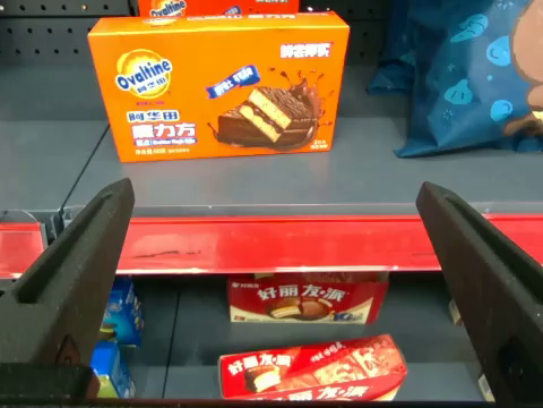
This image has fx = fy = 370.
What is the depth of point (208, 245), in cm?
26.3
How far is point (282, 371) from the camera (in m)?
0.485
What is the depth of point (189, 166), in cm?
30.1
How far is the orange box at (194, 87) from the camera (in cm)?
27.5
